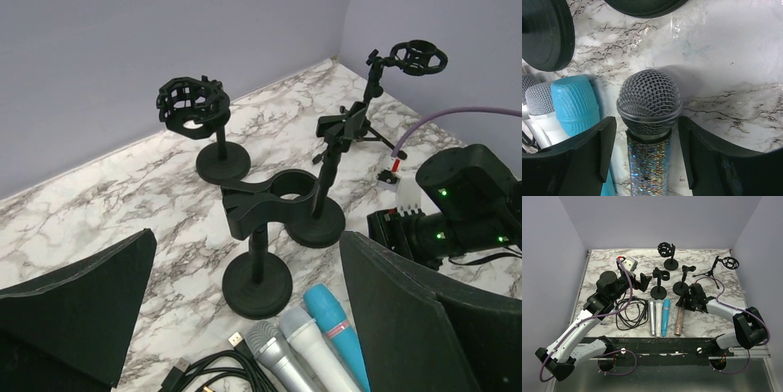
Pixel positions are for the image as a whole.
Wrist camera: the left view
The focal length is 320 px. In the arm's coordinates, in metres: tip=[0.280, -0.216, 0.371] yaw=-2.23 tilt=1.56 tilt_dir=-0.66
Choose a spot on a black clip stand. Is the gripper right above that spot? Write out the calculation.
Black clip stand: at (259, 245)
Where the gripper would land: (249, 379)
Offset right in the image ≈ 0.009 m
Offset up in the image ≈ 0.118 m
Image right, in the arm's axes = (cos(yaw), sin(yaw)) = (cos(-2.23), sin(-2.23)) = (-0.612, -0.790)
Image up, in the arm's axes = (-sin(yaw), cos(yaw)) = (0.790, -0.612)
Move = offset right × image right + offset up × image up = 0.009 × (-0.612, -0.790) + 0.118 × (0.790, -0.612) = (0.088, -0.079) m
Target = tip + move = (0.280, -0.216) + (0.088, -0.079) = (0.368, -0.295) m
Length of the move = √(0.088² + (-0.079)²) = 0.118 m
Lined up (within 0.02 m)? 0.118 ≥ 0.02, so no
